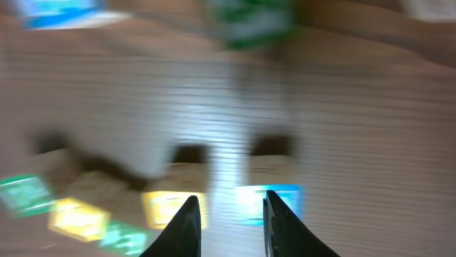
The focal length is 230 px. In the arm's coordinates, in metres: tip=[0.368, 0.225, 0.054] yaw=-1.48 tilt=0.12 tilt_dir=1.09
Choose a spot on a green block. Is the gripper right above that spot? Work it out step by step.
Green block: at (26, 195)
Spot straight below the gripper: (236, 146)
Error right in the picture ≈ -0.132 m
Error up in the picture ≈ -0.026 m
Picture right, in the arm's axes = (cos(yaw), sin(yaw)) = (cos(-1.48), sin(-1.48)) = (0.091, -0.996)
Picture up, in the arm's axes = (-sin(yaw), cos(yaw)) = (0.996, 0.091)
Move = error right × picture right + error up × picture up = -0.132 × (0.091, -0.996) + (-0.026) × (0.996, 0.091) = (-0.038, 0.129) m
Goal = tip + move = (0.368, 0.225) + (-0.038, 0.129) = (0.330, 0.354) m
Length of the move = √((-0.038)² + 0.129²) = 0.134 m
Lined up (within 0.02 m)? 0.134 ≥ 0.02, so no
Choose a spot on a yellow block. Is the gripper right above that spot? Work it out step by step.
Yellow block: at (78, 220)
Spot straight below the gripper: (236, 146)
Error right in the picture ≈ -0.100 m
Error up in the picture ≈ -0.044 m
Picture right, in the arm's axes = (cos(yaw), sin(yaw)) = (cos(-1.48), sin(-1.48)) = (0.091, -0.996)
Picture up, in the arm's axes = (-sin(yaw), cos(yaw)) = (0.996, 0.091)
Move = error right × picture right + error up × picture up = -0.100 × (0.091, -0.996) + (-0.044) × (0.996, 0.091) = (-0.053, 0.096) m
Goal = tip + move = (0.368, 0.225) + (-0.053, 0.096) = (0.315, 0.321) m
Length of the move = √((-0.053)² + 0.096²) = 0.110 m
Lined up (within 0.02 m)? 0.110 ≥ 0.02, so no
